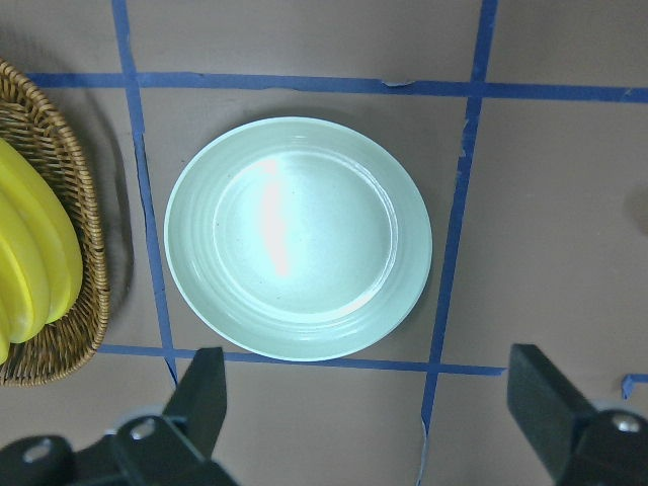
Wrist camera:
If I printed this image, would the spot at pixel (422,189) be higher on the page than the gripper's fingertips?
yes
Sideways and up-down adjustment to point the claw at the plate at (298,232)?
4.2 centimeters left / 0.3 centimeters up
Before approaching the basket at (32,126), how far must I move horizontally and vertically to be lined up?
23.0 centimeters left / 8.2 centimeters up
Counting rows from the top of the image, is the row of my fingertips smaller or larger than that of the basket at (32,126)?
larger
